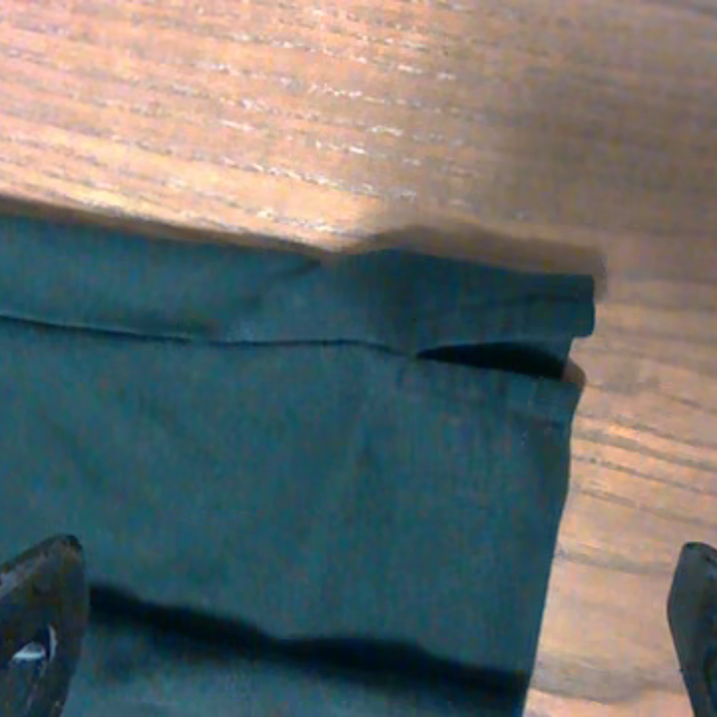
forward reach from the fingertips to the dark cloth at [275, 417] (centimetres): 8
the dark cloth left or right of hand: left
